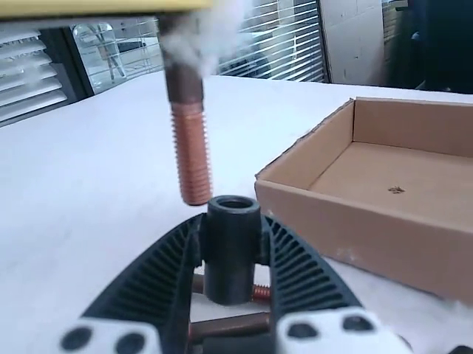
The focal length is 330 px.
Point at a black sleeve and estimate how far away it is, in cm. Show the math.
Pixel: (231, 250)
Edges: (233, 195), (233, 304)
Apparent size = 304 - 195 = 109 px
Real size ≈ 4.0 cm
Depth = focal length * real size / apparent size = 330 * 4.0 / 109 = 12.1 cm
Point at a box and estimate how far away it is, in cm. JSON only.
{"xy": [355, 214], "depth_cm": 16.9}
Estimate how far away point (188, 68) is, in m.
0.082
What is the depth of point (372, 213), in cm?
16.1
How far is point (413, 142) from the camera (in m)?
0.286
